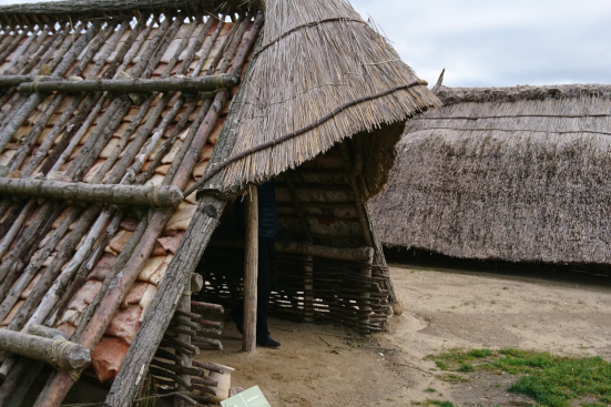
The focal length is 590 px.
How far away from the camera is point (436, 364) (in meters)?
5.90

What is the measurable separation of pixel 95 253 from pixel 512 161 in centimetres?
943

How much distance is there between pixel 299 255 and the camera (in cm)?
714

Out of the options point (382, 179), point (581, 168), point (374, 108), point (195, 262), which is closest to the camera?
point (195, 262)

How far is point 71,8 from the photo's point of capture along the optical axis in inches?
239

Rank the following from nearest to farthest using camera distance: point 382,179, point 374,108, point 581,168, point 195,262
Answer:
point 195,262 → point 374,108 → point 382,179 → point 581,168

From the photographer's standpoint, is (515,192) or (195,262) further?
(515,192)

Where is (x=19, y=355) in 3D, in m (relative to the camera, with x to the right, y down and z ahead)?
(-1.83, 0.97, 3.71)

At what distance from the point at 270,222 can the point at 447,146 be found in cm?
731

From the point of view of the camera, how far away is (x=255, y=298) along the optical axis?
18.3ft

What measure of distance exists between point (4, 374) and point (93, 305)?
714 mm

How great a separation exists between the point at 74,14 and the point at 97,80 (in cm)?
136

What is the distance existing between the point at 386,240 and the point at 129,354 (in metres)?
8.83

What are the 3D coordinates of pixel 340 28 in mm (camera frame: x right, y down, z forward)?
(312, -1555, 5354)

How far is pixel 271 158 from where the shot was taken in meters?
4.31

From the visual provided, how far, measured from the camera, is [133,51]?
549cm

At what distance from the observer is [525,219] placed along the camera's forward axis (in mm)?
11028

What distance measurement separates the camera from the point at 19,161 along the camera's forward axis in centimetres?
493

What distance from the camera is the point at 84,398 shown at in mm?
4346

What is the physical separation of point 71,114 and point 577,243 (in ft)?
28.7

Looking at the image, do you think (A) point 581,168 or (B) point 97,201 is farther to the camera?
(A) point 581,168

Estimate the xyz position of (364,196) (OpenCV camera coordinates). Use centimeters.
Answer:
(65, -7, 658)

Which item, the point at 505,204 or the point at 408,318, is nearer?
the point at 408,318
